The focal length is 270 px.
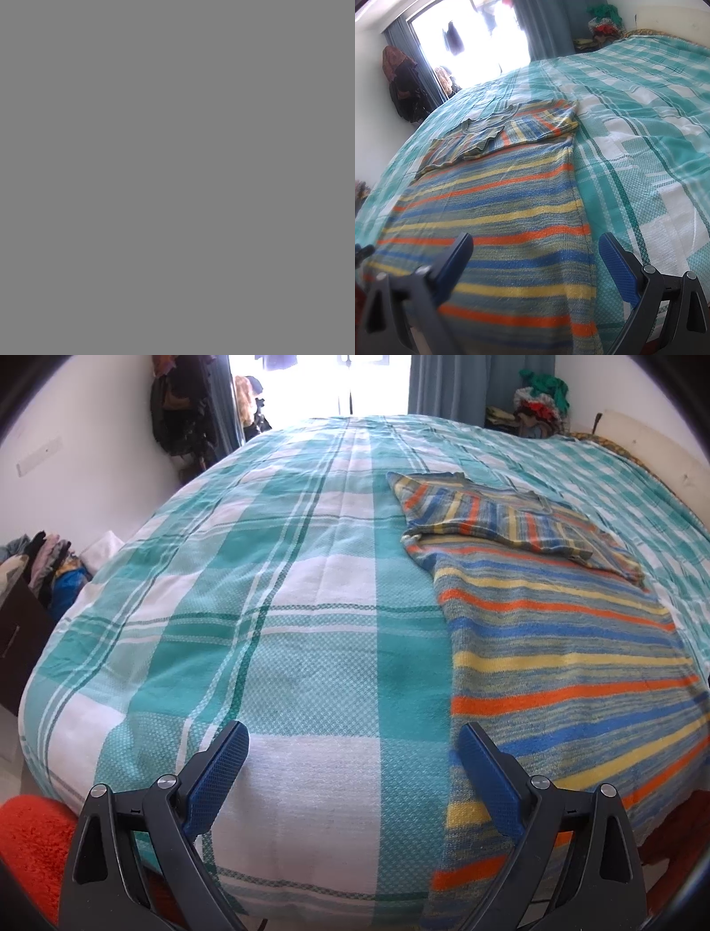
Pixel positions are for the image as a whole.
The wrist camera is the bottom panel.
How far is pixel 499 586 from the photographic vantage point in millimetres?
185

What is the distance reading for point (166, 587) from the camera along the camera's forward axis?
0.752ft

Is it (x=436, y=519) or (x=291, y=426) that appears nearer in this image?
(x=436, y=519)

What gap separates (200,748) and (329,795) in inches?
2.68

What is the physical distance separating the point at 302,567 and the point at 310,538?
0.053 meters

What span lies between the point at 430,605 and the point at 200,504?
421 mm

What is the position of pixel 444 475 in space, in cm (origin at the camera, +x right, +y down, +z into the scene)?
(14.5, -26.9, 34.6)

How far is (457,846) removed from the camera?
0.261ft

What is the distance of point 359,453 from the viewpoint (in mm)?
461

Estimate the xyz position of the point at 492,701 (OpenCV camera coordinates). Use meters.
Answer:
(0.071, 0.026, 0.123)

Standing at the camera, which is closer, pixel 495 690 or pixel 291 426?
pixel 495 690

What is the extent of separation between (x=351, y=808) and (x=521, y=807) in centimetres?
6.2

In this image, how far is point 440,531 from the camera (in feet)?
0.816

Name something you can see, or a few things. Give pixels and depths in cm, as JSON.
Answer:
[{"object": "bed", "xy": [276, 630], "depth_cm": 16.9}]

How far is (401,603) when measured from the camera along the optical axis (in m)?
0.182

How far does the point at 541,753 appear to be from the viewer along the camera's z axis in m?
0.098

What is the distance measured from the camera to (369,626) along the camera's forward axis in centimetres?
16.6
